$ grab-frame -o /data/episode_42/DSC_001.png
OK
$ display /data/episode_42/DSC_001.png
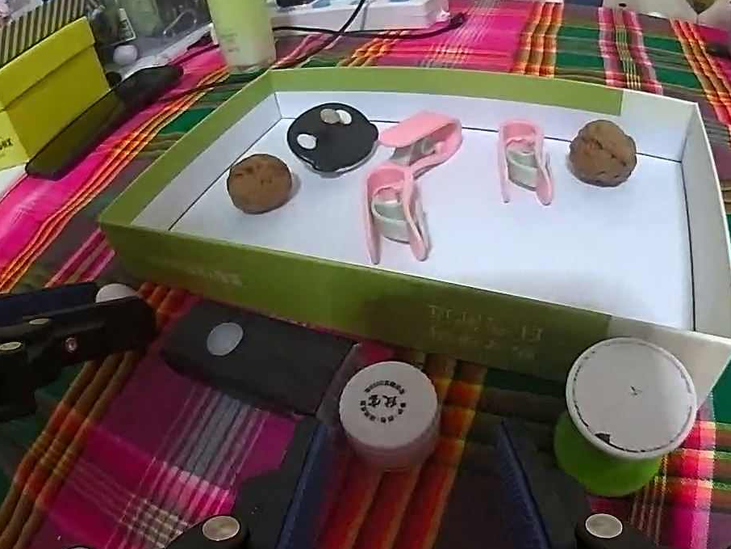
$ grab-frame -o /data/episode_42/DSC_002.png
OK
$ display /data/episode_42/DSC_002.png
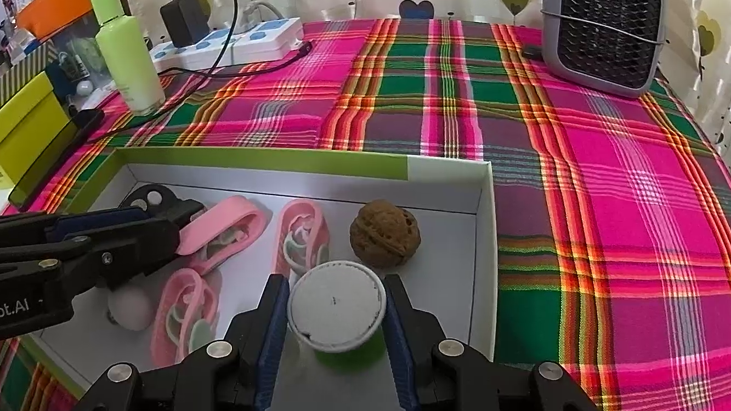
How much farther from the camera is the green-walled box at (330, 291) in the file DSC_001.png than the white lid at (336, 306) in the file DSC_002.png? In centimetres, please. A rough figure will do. 5 cm
